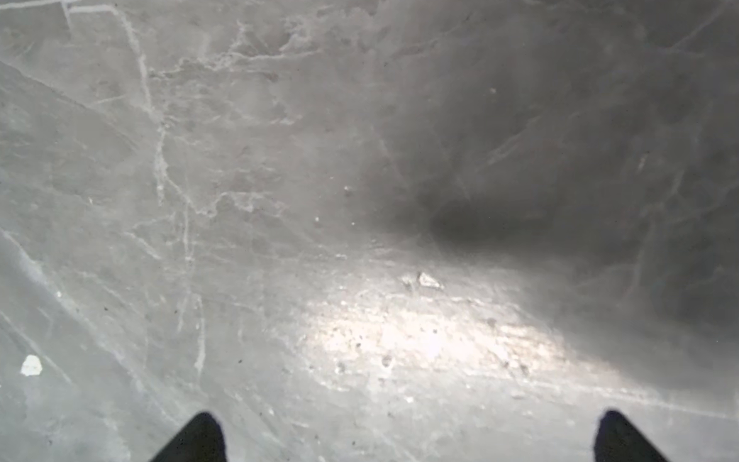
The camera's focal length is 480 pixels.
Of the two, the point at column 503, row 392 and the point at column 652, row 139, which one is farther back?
The point at column 503, row 392, I'd say.
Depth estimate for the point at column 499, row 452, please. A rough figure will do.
About 14 cm.
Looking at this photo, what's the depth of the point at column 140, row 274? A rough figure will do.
Close to 18 cm.
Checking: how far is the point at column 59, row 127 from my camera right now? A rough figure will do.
Roughly 18 cm.
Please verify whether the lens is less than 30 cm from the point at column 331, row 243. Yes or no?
Yes
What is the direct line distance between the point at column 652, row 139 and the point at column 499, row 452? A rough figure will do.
~9 cm
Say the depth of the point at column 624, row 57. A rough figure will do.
Around 10 cm.
